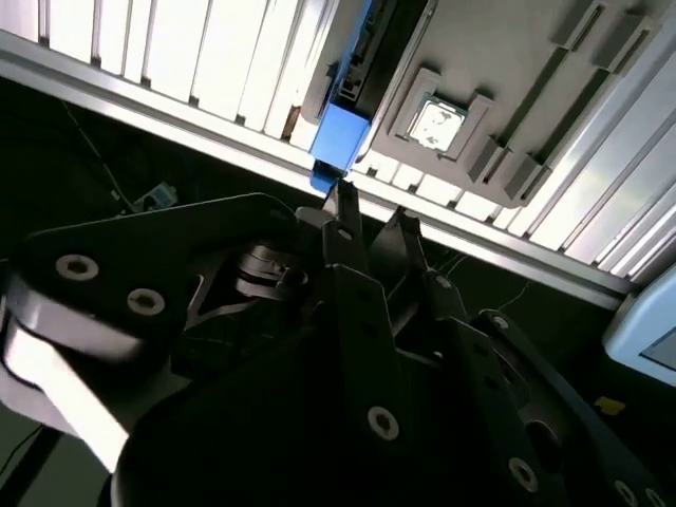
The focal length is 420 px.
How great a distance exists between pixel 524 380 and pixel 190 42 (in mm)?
326

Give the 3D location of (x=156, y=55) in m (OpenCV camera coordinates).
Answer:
(-0.139, -0.152, 0.321)

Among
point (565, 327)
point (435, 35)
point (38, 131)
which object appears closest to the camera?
point (435, 35)

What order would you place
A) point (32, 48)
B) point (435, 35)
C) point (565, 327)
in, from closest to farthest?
1. point (435, 35)
2. point (32, 48)
3. point (565, 327)

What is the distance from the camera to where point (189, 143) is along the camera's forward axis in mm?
358

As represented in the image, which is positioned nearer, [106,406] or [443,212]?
[106,406]

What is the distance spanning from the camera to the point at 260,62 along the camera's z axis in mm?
321

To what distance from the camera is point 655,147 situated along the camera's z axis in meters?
0.340

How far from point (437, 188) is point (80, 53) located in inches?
12.17

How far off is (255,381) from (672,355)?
499 millimetres

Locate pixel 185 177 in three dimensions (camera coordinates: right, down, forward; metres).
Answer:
(-0.462, -0.224, 1.275)

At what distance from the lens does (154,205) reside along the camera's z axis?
131.5 centimetres

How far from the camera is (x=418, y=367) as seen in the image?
0.090 meters

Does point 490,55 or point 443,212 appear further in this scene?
point 443,212

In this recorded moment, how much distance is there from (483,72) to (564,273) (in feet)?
0.736

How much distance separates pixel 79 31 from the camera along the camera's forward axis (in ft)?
1.032

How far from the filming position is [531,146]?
0.334 m

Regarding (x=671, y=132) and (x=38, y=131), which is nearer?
(x=671, y=132)

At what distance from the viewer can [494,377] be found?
0.284ft

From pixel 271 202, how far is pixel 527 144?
11.24 inches

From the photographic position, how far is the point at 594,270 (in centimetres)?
40.8

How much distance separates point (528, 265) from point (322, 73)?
26.4 centimetres

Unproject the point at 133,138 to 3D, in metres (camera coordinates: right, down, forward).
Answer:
(-0.595, -0.330, 1.219)
